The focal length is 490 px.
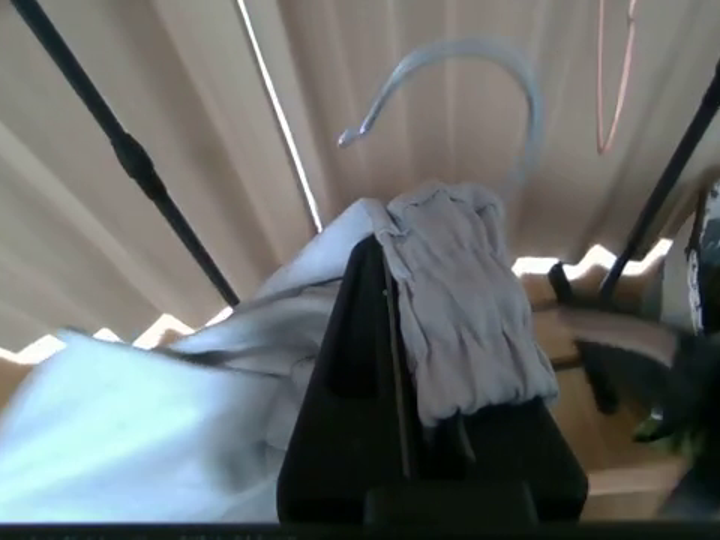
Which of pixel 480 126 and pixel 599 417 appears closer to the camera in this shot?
pixel 480 126

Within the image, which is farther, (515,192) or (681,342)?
(515,192)

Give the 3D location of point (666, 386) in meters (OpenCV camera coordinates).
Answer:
(0.496, 0.188, 0.781)

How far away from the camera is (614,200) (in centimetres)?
108.4

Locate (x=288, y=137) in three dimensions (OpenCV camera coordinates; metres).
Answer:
(-0.121, -0.223, 0.816)

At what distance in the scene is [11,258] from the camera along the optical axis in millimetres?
1064

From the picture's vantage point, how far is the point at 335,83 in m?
0.768

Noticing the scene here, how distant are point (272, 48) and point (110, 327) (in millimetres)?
1054

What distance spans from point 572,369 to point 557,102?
0.670 meters

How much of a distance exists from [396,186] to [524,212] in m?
0.321

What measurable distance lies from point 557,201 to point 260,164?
0.648 meters

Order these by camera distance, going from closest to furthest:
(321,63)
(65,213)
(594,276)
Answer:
(321,63) → (65,213) → (594,276)

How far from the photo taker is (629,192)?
1058 mm

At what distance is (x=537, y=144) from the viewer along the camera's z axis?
92.6 cm

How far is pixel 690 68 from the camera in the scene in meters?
0.791

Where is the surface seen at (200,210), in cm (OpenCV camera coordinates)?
(-33.4, -12.4, 101.4)

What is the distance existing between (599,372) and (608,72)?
71.5 cm

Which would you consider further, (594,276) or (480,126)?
(594,276)

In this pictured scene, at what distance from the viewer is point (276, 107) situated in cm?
76.2

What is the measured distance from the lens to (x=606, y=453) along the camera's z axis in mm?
1093

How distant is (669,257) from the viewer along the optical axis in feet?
3.143

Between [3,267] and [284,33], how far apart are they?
0.892m

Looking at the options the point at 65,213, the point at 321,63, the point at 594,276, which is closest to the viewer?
the point at 321,63
